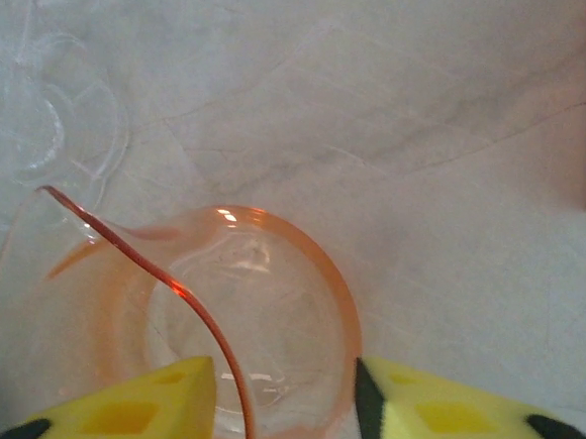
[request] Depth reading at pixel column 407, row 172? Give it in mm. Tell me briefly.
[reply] It's roughly 152 millimeters from the lens.
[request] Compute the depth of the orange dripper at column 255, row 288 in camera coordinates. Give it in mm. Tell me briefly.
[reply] I'd estimate 164 millimeters.
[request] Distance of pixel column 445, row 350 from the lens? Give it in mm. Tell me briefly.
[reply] 146 millimeters, roughly.
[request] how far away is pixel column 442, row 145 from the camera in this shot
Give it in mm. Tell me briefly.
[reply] 150 millimeters or so.
